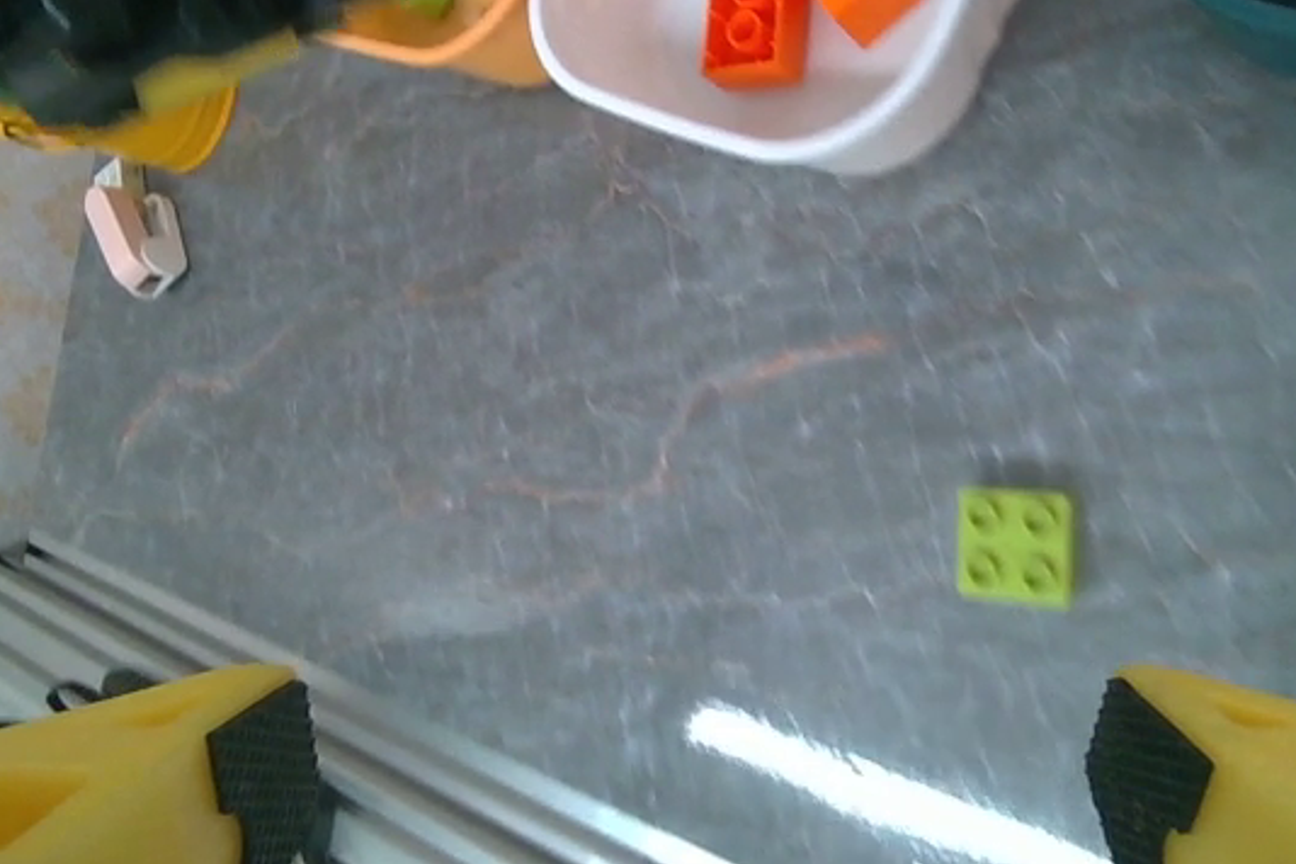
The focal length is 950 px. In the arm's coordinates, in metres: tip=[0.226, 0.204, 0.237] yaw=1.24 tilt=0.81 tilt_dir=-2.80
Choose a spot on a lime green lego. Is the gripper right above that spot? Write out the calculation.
Lime green lego: pixel (1013, 530)
Where the gripper would land: (1113, 563)
Gap right in the image ≈ -0.024 m
Gap up in the image ≈ 0.010 m
Image right, in the arm's axes = (cos(yaw), sin(yaw)) = (cos(1.24), sin(1.24)) = (0.325, 0.946)
Image up, in the arm's axes = (-sin(yaw), cos(yaw)) = (-0.946, 0.325)
Move = gap right × image right + gap up × image up = -0.024 × (0.325, 0.946) + 0.010 × (-0.946, 0.325) = (-0.017, -0.019) m
Goal = tip + move = (0.226, 0.204) + (-0.017, -0.019) = (0.209, 0.185) m
Length of the move = √((-0.017)² + (-0.019)²) = 0.025 m
Lined up (within 0.02 m)? 0.025 ≥ 0.02, so no
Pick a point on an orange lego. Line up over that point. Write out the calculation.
Orange lego: pixel (760, 6)
Where the gripper would land: (1113, 563)
Gap right in the image ≈ -0.101 m
Gap up in the image ≈ 0.194 m
Image right, in the arm's axes = (cos(yaw), sin(yaw)) = (cos(1.24), sin(1.24)) = (0.325, 0.946)
Image up, in the arm's axes = (-sin(yaw), cos(yaw)) = (-0.946, 0.325)
Move = gap right × image right + gap up × image up = -0.101 × (0.325, 0.946) + 0.194 × (-0.946, 0.325) = (-0.216, -0.032) m
Goal = tip + move = (0.226, 0.204) + (-0.216, -0.032) = (0.010, 0.172) m
Length of the move = √((-0.216)² + (-0.032)²) = 0.218 m
Lined up before moving (within 0.02 m)? 0.218 ≥ 0.02, so no
